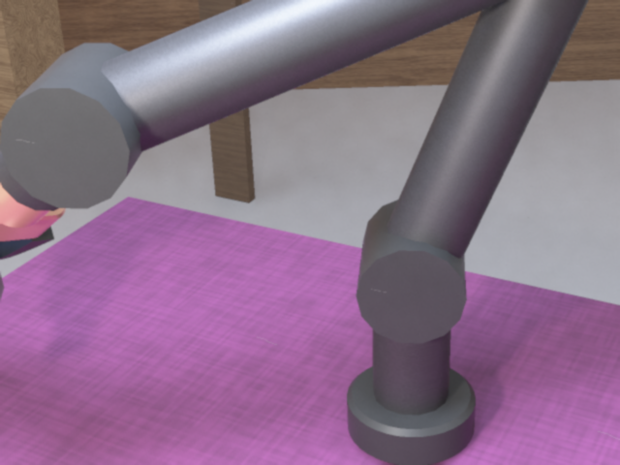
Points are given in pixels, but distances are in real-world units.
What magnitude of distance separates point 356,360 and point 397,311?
19.2 cm

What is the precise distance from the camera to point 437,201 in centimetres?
69.5

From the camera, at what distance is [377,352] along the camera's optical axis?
772 millimetres

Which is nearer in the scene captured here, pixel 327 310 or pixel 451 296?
pixel 451 296

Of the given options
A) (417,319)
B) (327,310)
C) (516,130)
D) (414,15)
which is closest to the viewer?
(414,15)

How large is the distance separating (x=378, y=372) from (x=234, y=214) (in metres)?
2.302

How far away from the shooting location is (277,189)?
10.512ft

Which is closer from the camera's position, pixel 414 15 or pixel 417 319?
pixel 414 15

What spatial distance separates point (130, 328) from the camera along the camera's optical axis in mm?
964

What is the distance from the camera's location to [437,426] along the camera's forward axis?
765mm

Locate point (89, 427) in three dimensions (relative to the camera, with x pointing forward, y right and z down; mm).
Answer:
(835, -178, 158)

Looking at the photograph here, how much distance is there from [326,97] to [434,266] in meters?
3.256

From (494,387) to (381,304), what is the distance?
0.193 meters

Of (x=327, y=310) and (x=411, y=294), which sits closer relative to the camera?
(x=411, y=294)

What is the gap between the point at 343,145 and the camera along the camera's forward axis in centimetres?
349.2

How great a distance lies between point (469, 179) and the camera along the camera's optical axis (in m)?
0.684

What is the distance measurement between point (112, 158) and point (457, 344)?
0.435 m

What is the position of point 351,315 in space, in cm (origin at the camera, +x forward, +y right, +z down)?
(97.1, 3.9, 7.8)

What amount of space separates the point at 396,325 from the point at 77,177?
0.254 m

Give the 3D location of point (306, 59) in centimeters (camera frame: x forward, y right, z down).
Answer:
(60.6, -0.2, -10.1)

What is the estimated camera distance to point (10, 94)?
3023mm

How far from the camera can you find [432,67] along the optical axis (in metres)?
3.955

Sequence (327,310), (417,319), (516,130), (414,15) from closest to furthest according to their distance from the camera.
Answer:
(414,15)
(516,130)
(417,319)
(327,310)
